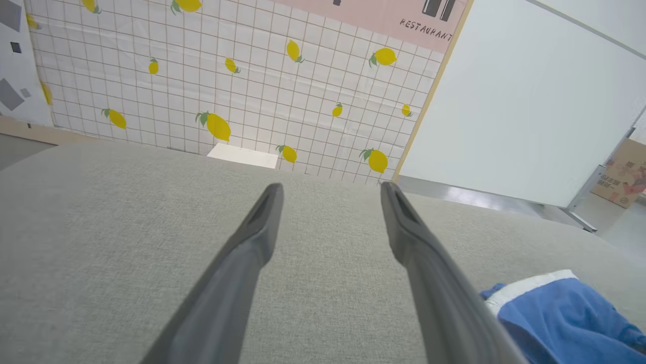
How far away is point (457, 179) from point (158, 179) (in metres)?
1.260

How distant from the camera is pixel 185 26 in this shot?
70.1 cm

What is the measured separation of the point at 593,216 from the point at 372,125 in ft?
5.617

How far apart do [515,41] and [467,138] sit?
404mm

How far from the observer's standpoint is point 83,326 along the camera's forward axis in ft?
0.509

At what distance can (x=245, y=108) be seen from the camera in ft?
2.724

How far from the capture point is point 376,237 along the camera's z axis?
29.9 cm

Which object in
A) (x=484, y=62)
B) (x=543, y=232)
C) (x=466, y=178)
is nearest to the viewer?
(x=543, y=232)

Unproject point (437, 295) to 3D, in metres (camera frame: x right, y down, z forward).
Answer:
(0.029, 0.031, 0.061)

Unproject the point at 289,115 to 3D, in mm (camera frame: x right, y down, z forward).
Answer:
(-107, -197, 847)

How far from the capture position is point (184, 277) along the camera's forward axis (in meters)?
0.201

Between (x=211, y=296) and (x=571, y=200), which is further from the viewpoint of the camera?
(x=571, y=200)

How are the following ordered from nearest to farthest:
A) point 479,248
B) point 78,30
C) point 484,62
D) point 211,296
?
1. point 211,296
2. point 479,248
3. point 78,30
4. point 484,62

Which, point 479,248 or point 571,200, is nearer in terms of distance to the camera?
point 479,248

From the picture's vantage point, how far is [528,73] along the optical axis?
96.5 centimetres

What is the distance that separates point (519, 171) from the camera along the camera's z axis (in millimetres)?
1202

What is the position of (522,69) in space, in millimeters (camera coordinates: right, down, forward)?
(809, -416, 958)

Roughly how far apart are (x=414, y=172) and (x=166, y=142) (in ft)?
3.438

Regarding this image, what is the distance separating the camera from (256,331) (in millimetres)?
179

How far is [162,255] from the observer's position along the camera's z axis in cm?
21.5

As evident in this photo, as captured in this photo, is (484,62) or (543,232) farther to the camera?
(484,62)

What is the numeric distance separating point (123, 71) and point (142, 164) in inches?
25.16

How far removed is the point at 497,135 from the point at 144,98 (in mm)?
1413
